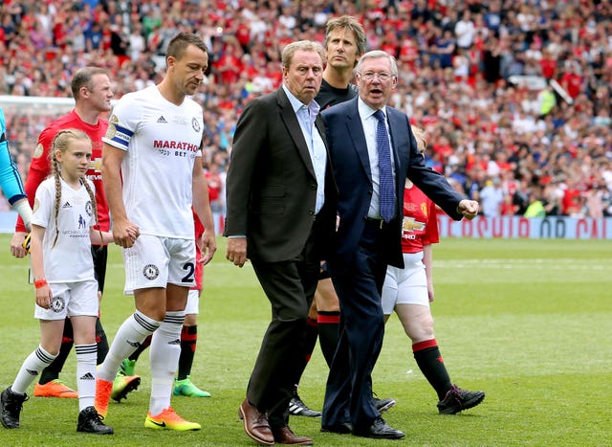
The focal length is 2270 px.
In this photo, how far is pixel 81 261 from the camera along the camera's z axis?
13477 millimetres

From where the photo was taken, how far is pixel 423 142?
50.2 feet

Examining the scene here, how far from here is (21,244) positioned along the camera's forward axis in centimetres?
1447

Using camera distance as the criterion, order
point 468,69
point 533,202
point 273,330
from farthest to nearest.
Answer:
1. point 468,69
2. point 533,202
3. point 273,330

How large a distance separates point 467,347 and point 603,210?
136 ft

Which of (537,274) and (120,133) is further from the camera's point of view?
(537,274)

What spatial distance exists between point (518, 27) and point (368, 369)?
64372mm

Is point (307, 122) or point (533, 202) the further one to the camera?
point (533, 202)

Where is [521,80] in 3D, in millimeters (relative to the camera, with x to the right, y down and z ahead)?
(7007, -4630, 73812)

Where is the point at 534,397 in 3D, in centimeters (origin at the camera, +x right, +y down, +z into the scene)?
(163, 124, 1619)

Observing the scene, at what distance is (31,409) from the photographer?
1491 cm

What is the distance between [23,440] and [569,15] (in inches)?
2664

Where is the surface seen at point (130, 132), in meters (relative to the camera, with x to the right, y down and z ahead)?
(-1.02, -0.53, 13.20)

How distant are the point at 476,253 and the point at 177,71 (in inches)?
1385

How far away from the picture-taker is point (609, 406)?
15.4 m

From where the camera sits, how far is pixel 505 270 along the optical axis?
40.0 m

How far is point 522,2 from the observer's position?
7912cm

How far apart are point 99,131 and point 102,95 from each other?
20.8 inches

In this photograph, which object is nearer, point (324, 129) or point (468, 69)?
point (324, 129)

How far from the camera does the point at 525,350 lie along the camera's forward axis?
70.1 ft

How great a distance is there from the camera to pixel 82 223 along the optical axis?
13578 mm

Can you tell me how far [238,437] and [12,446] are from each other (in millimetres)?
1454

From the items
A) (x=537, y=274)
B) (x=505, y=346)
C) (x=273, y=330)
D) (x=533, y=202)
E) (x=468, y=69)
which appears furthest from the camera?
(x=468, y=69)
